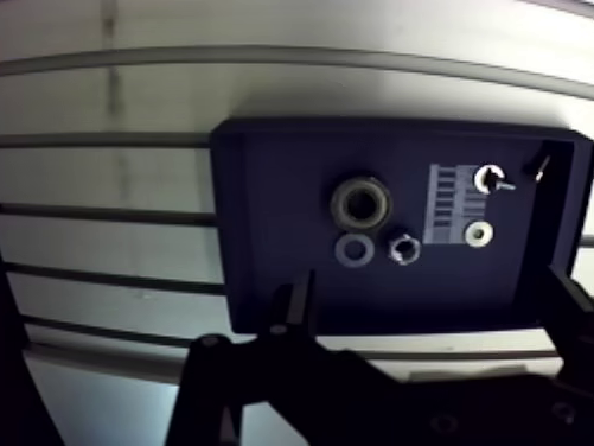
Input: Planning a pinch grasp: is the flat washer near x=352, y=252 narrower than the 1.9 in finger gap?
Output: Yes.
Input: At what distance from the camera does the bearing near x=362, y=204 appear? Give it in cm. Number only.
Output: 25.8
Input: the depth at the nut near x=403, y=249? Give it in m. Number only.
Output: 0.267
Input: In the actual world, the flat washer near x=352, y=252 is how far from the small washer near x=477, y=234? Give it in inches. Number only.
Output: 3.0
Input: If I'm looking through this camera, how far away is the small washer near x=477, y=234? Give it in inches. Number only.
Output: 10.7
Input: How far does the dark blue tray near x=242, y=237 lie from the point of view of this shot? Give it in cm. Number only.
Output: 25.9
